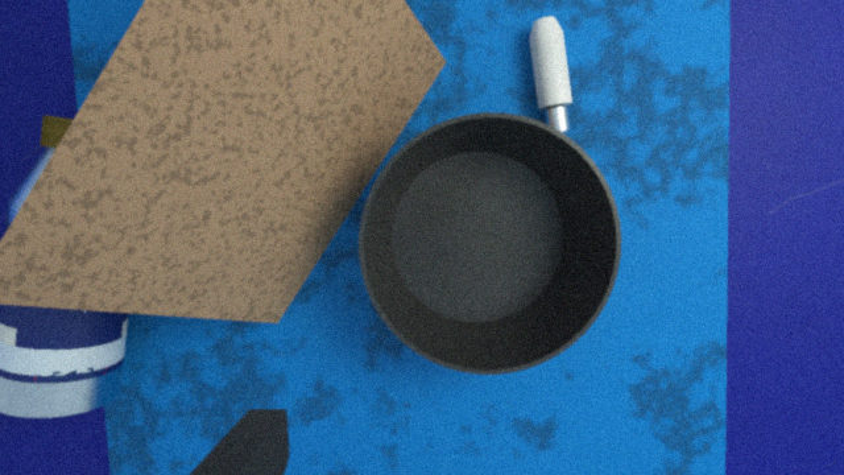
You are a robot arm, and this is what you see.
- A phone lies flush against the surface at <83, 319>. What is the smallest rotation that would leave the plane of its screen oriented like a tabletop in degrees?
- 48°
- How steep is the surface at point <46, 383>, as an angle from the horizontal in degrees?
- 22°
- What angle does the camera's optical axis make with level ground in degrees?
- 85°
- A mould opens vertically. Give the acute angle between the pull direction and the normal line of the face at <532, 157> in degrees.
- 70°
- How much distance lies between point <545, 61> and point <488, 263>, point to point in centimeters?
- 10.0 cm
